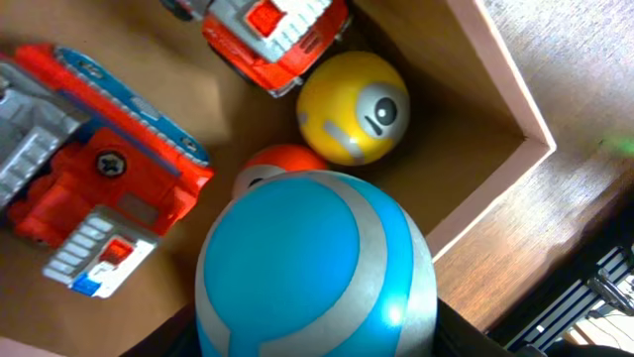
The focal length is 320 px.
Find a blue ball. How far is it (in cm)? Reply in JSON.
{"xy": [315, 281], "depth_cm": 6.2}
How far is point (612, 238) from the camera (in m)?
0.308
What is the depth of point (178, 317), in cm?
6.8
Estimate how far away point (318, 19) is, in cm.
13.3
